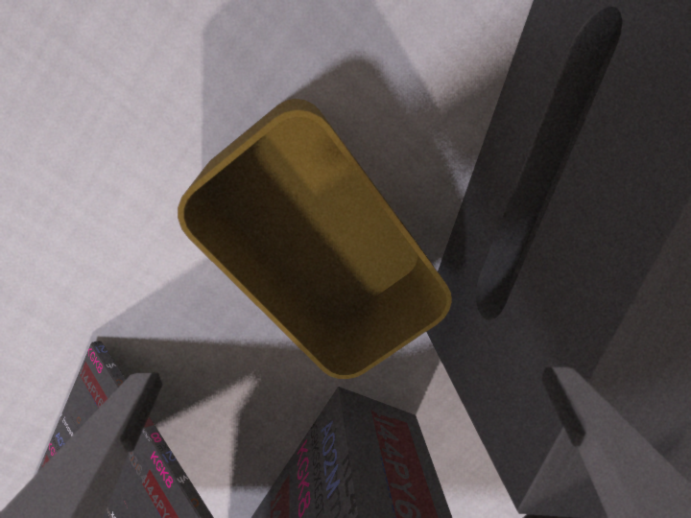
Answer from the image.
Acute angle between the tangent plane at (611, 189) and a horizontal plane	90 deg
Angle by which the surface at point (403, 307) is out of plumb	0 deg
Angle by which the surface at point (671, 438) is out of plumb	90 deg
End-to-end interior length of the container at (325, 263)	8.8 cm
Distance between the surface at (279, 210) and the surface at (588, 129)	11.1 cm
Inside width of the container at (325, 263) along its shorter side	5.2 cm
